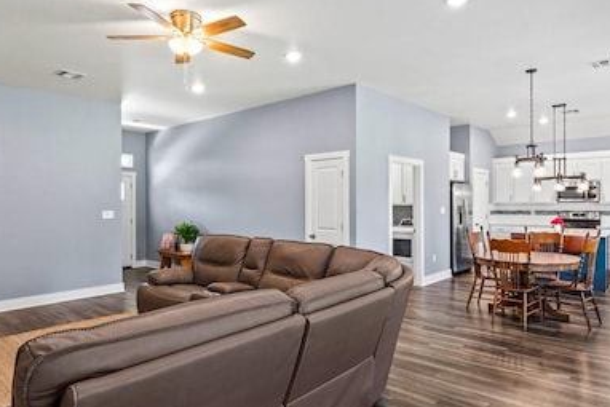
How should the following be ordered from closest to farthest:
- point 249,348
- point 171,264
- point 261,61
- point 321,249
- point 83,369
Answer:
point 83,369 → point 249,348 → point 321,249 → point 261,61 → point 171,264

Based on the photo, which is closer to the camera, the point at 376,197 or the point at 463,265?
the point at 376,197

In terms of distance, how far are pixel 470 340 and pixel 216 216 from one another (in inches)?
187

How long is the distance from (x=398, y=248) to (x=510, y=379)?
4133 millimetres

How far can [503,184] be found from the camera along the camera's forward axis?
958 centimetres

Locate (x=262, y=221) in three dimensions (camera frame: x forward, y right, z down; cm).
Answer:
(687, -65, 27)

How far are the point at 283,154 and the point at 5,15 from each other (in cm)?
371

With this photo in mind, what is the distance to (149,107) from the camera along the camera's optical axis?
706 centimetres

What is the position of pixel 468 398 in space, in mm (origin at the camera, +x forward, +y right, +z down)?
(3005, 1111, 1319)

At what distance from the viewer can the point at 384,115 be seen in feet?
20.1

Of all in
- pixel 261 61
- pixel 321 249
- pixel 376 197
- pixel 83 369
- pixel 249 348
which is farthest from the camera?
pixel 376 197

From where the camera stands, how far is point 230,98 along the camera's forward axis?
21.0 feet

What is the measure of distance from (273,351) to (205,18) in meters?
2.84

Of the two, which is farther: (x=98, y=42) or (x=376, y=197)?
(x=376, y=197)

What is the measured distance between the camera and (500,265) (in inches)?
190

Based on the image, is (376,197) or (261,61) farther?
(376,197)

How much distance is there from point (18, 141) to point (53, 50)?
6.57ft

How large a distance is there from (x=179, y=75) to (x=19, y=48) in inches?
63.4

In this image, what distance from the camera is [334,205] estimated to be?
5886 mm

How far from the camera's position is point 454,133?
8.87m

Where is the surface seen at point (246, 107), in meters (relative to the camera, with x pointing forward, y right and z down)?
(7.01, -0.92, -1.52)

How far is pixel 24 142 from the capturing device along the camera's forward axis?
229 inches

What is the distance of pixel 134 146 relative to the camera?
9.38 meters
